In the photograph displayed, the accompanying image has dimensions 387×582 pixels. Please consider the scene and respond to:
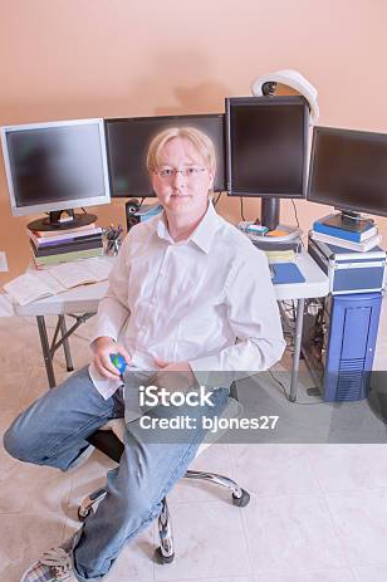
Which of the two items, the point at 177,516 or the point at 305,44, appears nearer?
the point at 177,516

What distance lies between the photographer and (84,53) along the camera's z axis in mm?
2504

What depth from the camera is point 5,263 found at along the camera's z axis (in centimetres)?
290

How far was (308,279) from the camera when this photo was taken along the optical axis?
78.3 inches

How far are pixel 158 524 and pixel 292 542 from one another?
0.42 meters

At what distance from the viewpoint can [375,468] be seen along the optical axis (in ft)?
6.55

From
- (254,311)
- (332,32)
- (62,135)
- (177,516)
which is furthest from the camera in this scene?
(332,32)

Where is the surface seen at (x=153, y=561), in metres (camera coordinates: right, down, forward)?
(-0.12, 0.82, 1.68)

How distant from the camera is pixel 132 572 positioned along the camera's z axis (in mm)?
1644

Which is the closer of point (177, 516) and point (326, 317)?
point (177, 516)

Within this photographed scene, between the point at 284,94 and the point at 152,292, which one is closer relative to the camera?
the point at 152,292

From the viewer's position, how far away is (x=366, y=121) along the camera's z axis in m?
2.78

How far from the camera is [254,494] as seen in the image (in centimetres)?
190

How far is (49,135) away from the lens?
7.04 feet

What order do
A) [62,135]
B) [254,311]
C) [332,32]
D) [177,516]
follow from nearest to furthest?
[254,311] → [177,516] → [62,135] → [332,32]

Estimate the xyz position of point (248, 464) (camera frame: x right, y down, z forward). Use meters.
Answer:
(0.20, 0.64, 2.03)

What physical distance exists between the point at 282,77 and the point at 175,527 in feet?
5.44

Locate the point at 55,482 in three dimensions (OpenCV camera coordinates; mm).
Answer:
(-490, 679, 1952)

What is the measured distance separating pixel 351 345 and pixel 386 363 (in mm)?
505

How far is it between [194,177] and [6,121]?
144cm

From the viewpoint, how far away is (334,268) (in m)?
2.03

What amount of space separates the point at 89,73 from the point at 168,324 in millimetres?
1517

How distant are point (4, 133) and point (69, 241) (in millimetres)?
476
